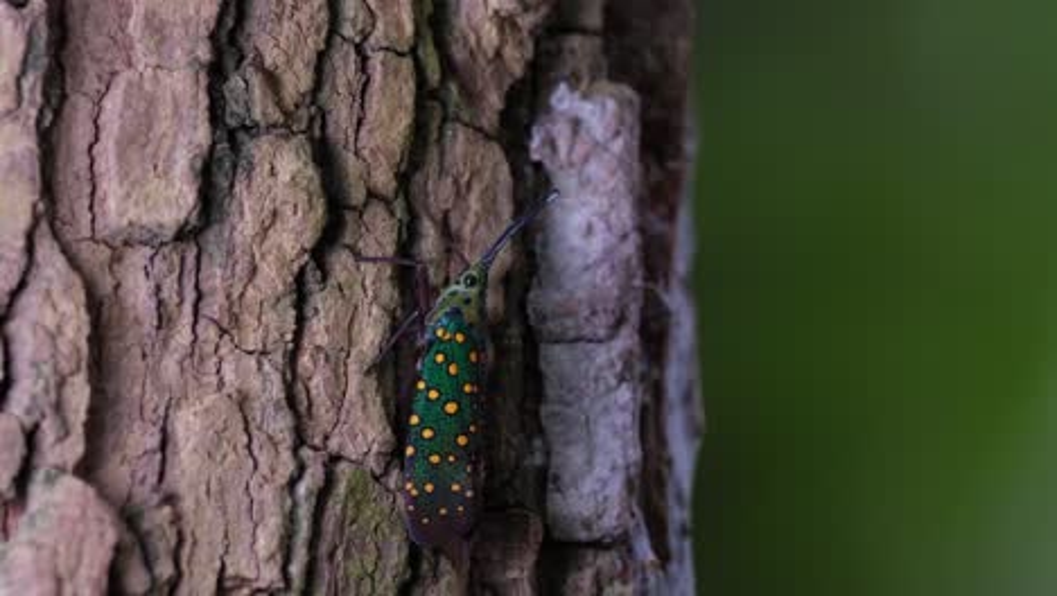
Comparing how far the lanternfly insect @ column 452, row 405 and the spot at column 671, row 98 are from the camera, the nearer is the lanternfly insect @ column 452, row 405.
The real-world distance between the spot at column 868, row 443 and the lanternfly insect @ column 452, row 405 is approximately 8 cm.
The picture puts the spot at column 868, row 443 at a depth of 24 cm.
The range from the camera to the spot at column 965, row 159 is 24 cm.
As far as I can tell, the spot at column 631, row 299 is 21 cm from the camera.
